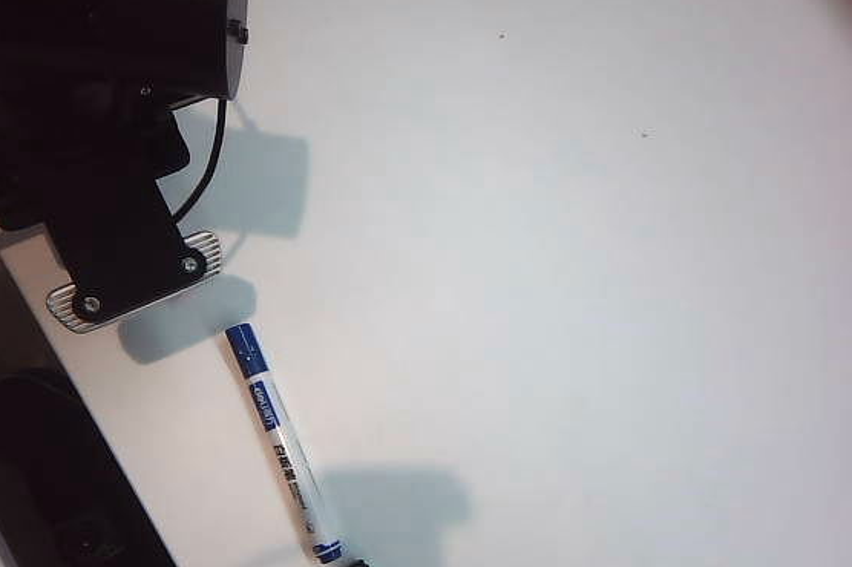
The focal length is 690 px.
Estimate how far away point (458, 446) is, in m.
0.422
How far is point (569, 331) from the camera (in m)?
0.444
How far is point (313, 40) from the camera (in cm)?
45.9
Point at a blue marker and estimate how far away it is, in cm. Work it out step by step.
Pixel: (325, 546)
Endpoints: (236, 327), (332, 561)
Apparent size = sqrt((332 - 236)^2 + (561 - 327)^2) = 253 px
Actual size ≈ 14.3 cm
Depth = focal length * actual size / apparent size = 690 * 14.3 / 253 = 39.0 cm
